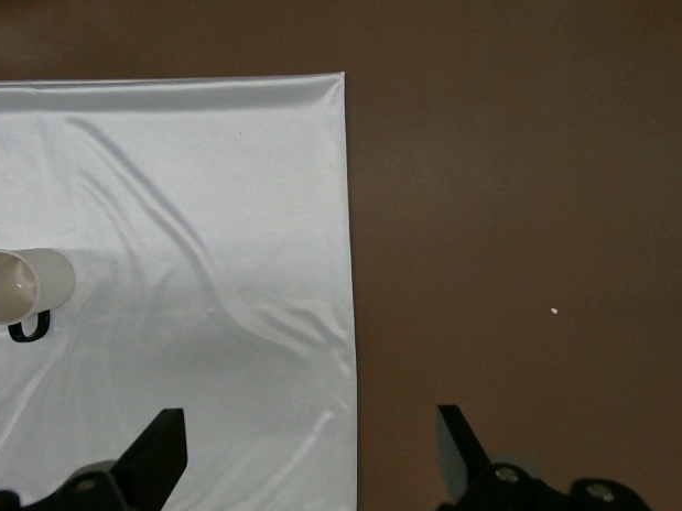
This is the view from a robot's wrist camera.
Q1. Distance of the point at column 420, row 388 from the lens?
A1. about 25.1 inches

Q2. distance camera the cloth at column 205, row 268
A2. about 24.1 inches

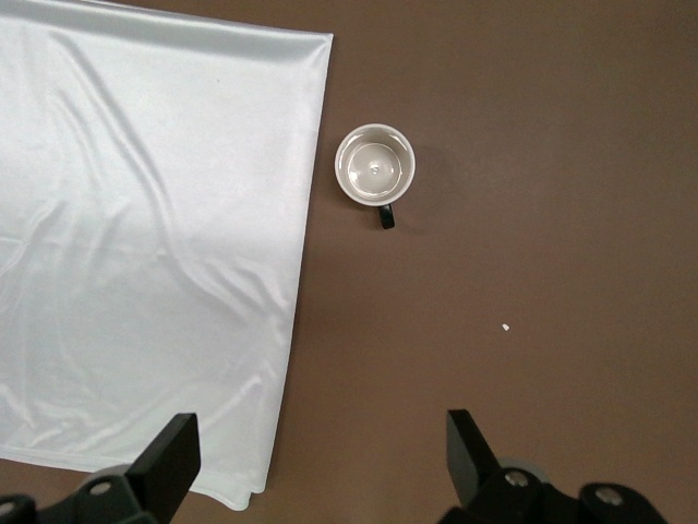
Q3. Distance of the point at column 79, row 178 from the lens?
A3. about 23.7 inches

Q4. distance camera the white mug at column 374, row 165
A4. about 22.7 inches

